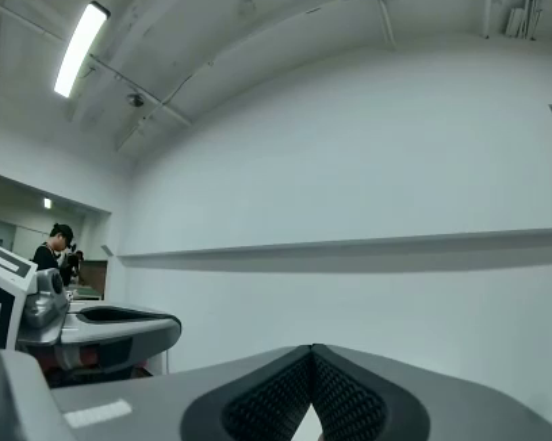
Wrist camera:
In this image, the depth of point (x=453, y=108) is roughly 81 centimetres.
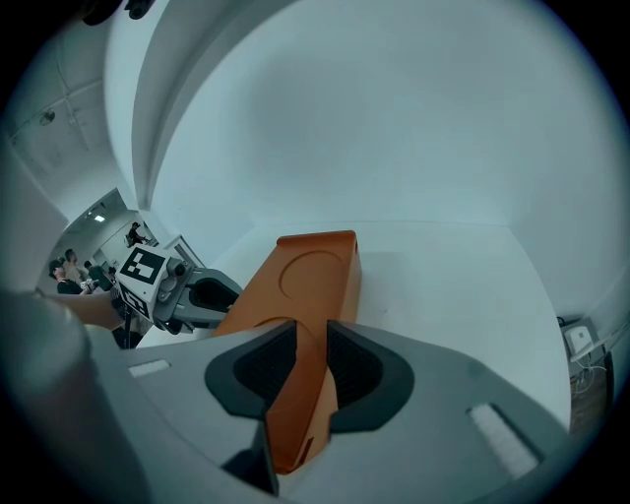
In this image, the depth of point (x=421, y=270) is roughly 23 centimetres.
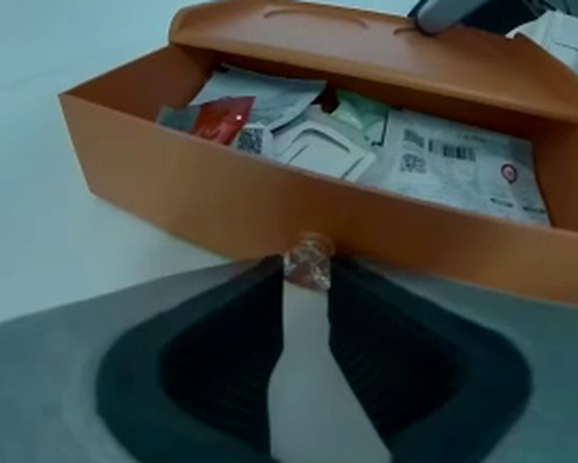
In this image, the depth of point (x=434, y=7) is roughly 18 centimetres.
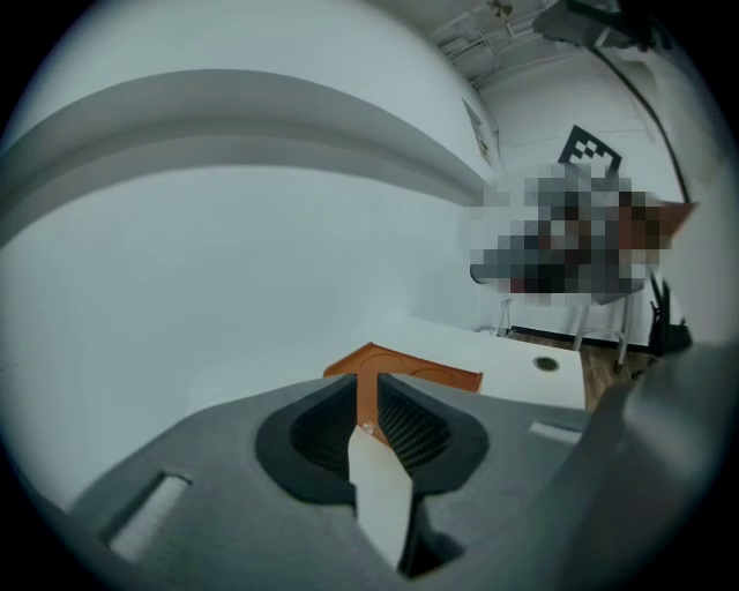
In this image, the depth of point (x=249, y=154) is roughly 32 centimetres.
